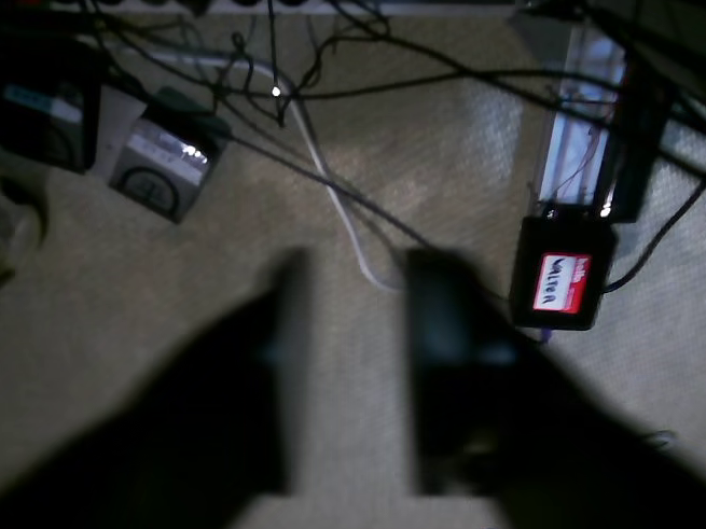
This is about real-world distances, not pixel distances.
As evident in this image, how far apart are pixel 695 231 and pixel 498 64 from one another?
12.92 inches

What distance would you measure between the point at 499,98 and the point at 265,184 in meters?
0.29

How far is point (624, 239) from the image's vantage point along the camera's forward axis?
2.385ft

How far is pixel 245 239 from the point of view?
757mm

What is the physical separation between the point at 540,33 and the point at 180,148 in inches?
15.64

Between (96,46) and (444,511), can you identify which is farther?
(444,511)

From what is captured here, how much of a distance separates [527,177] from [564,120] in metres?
0.10

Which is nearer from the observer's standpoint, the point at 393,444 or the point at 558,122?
the point at 558,122

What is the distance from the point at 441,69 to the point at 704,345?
520 millimetres

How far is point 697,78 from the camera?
331 mm

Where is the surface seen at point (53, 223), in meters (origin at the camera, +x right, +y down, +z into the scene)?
(-0.384, -0.051, 0.770)

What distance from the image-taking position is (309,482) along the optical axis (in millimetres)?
928

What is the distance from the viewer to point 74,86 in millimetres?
644

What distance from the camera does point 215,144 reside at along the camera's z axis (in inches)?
27.22

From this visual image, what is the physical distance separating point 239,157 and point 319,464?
49.3 cm

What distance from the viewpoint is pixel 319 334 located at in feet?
2.65

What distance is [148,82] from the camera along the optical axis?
67.3cm

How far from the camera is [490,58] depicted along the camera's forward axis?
0.63m

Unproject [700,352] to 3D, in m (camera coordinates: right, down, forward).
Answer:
(0.481, 0.122, 0.786)

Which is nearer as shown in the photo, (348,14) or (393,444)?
(348,14)

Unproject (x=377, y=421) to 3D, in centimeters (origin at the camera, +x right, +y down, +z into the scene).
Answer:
(3.8, 23.6, 86.0)
